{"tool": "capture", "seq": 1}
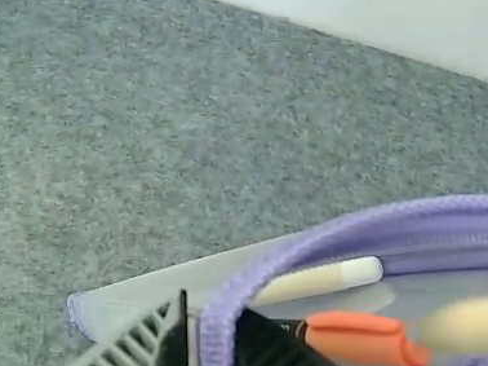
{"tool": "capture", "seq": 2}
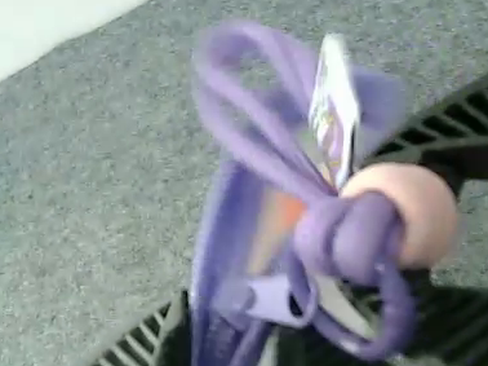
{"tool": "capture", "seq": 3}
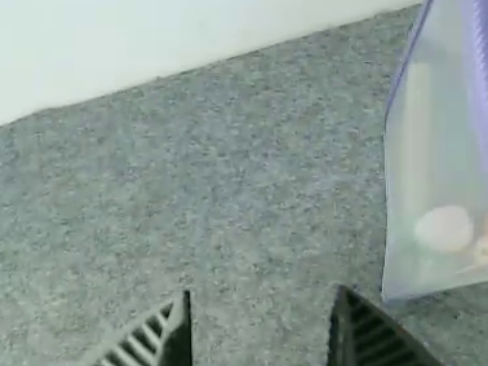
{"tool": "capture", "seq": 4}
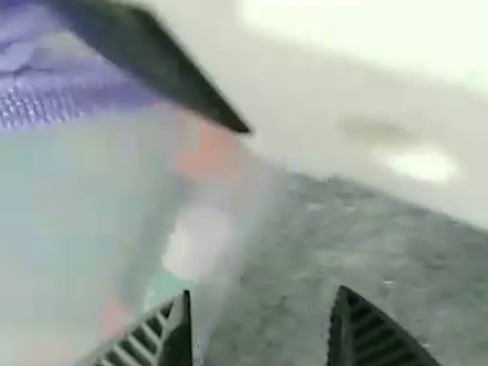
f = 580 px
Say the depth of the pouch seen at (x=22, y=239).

33.0 cm

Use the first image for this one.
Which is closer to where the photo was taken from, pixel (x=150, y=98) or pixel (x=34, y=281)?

Pixel (x=34, y=281)

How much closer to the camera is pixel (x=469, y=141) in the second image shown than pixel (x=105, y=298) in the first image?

19.8 cm

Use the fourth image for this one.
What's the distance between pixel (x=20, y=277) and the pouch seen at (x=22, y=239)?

2.3 cm

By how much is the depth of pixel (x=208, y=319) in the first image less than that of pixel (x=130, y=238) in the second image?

29.0 cm

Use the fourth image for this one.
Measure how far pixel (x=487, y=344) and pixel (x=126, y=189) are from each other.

22.1 cm

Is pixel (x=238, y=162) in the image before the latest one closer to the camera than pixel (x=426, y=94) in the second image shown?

No

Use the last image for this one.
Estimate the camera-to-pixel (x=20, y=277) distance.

31.9 cm

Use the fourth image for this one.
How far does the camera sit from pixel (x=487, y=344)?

31.3 cm

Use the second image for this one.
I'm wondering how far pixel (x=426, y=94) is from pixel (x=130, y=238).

22.0 cm

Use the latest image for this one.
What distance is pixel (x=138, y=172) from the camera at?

35.4 cm

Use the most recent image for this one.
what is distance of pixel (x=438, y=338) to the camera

31.3 cm

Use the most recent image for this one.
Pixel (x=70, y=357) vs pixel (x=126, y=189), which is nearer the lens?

Pixel (x=70, y=357)

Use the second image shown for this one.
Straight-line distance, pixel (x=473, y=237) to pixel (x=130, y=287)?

21.8 cm

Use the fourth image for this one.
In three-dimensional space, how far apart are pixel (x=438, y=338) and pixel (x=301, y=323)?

7.4 cm

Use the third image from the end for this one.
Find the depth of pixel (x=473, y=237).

33.7 cm

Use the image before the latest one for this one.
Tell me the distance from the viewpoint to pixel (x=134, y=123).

50.6 cm

